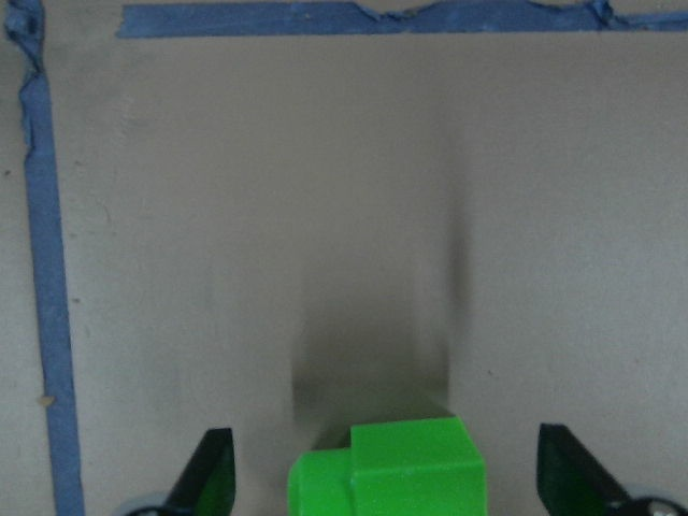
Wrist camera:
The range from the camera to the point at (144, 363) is 167 mm.
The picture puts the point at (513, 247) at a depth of 166 mm.
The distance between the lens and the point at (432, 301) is 167 mm.
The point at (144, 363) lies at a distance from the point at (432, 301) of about 99 mm.
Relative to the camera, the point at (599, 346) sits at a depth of 171 mm.
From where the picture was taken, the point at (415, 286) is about 167 mm away.
